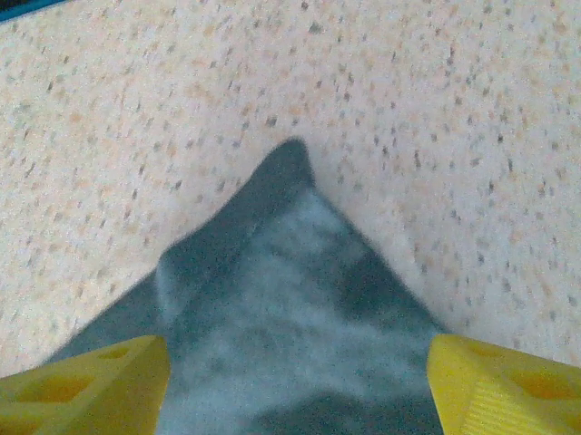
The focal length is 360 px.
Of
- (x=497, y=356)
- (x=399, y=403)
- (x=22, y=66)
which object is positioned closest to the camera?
(x=497, y=356)

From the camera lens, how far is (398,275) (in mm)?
125

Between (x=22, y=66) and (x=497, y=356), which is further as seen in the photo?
(x=22, y=66)

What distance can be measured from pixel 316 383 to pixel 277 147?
85mm

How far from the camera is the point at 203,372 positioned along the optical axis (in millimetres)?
124

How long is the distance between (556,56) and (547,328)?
0.097 metres

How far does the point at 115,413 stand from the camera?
0.069 m

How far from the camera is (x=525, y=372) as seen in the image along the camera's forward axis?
70mm

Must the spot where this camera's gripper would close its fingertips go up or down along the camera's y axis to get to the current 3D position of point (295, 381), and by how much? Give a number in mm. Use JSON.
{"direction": "down", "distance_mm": 21}

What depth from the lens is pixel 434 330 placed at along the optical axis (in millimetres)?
116

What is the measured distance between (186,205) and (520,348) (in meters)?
0.128

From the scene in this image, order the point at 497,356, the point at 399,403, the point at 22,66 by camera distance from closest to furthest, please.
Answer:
the point at 497,356, the point at 399,403, the point at 22,66

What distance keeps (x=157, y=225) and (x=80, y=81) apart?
0.216 feet

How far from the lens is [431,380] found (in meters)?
0.093

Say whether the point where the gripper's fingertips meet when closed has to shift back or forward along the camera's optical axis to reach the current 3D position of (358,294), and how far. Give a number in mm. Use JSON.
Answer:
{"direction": "forward", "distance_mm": 21}

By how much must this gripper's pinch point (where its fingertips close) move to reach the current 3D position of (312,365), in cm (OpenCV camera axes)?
(0.6, 1.5, 2.9)

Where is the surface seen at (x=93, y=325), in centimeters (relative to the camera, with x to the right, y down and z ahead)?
(-7.3, 3.9, 13.0)

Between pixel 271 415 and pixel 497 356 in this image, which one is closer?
pixel 497 356

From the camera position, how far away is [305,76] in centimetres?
13.3

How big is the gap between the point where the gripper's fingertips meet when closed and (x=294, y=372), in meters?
0.035

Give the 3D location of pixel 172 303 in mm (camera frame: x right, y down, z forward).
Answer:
(-42, 29, 124)

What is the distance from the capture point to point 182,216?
13.1 centimetres

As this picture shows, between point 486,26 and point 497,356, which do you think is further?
point 486,26

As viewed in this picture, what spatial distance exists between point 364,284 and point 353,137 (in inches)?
2.10

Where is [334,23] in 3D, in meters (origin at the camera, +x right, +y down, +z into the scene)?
(0.016, -0.075, 0.134)

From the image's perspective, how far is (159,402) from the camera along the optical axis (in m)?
0.088

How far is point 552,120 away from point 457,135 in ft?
0.111
